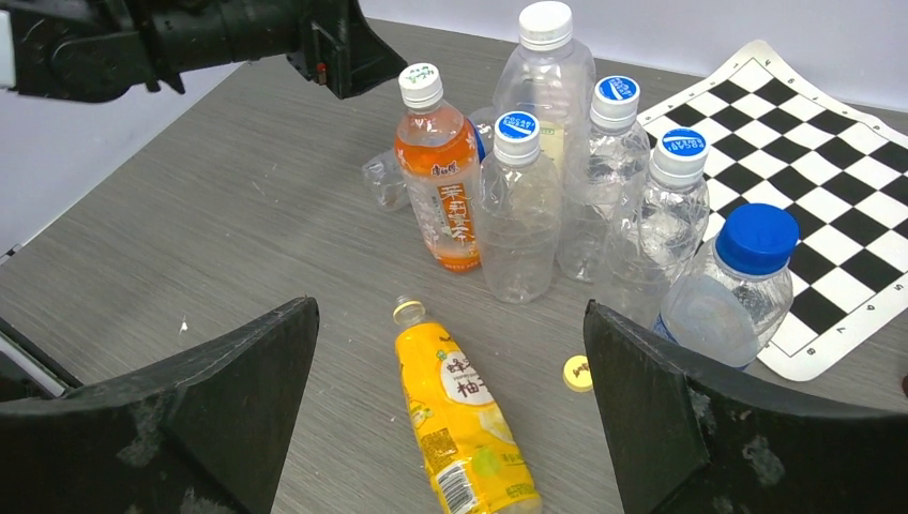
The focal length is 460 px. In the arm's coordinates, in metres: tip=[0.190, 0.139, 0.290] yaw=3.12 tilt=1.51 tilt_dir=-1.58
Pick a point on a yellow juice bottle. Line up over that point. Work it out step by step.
Yellow juice bottle: pixel (462, 418)
Where the gripper would land: (501, 463)
Offset right in the picture ≈ -0.029 m
Offset up in the picture ≈ 0.034 m
Picture right, in the arm's axes = (cos(yaw), sin(yaw)) = (cos(3.12), sin(3.12)) = (-1.000, 0.022)
Picture up, in the arm's axes = (-sin(yaw), cos(yaw)) = (-0.022, -1.000)
Move = offset right · picture right + offset up · picture up = -0.029 · (-1.000, 0.022) + 0.034 · (-0.022, -1.000) = (0.028, -0.035) m
Goal = tip + move = (0.190, 0.139) + (0.028, -0.035) = (0.218, 0.104) m
Length of the move = √(0.028² + (-0.035)²) = 0.045 m
Lined up already (within 0.02 m)? 0.045 ≥ 0.02, so no
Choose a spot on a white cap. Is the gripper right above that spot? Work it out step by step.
White cap: pixel (421, 87)
Where the gripper would land: (501, 463)
Offset right in the picture ≈ -0.032 m
Offset up in the picture ≈ 0.210 m
Picture right, in the arm's axes = (cos(yaw), sin(yaw)) = (cos(3.12), sin(3.12)) = (-1.000, 0.022)
Picture up, in the arm's axes = (-sin(yaw), cos(yaw)) = (-0.022, -1.000)
Move = offset right · picture right + offset up · picture up = -0.032 · (-1.000, 0.022) + 0.210 · (-0.022, -1.000) = (0.027, -0.211) m
Goal = tip + move = (0.190, 0.139) + (0.027, -0.211) = (0.217, -0.072) m
Length of the move = √(0.027² + (-0.211)²) = 0.213 m
Lined up (within 0.02 m)? 0.213 ≥ 0.02, so no
